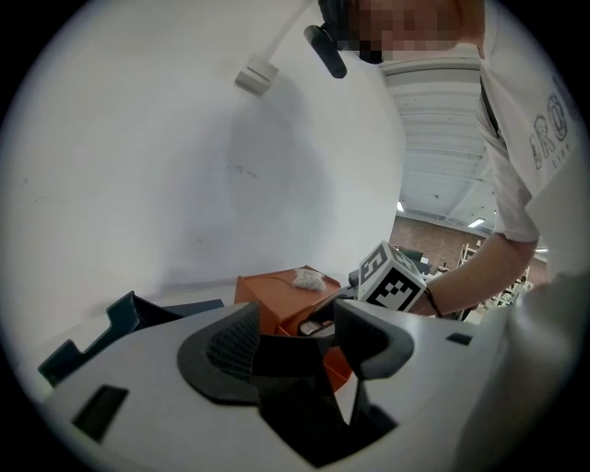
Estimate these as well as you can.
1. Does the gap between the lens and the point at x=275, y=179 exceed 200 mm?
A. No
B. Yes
B
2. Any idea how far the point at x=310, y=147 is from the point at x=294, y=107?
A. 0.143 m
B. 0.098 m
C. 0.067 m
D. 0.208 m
A
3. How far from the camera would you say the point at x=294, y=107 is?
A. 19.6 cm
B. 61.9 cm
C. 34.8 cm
C
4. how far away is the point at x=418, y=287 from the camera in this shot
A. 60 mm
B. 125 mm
B
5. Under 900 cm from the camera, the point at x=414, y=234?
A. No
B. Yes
B
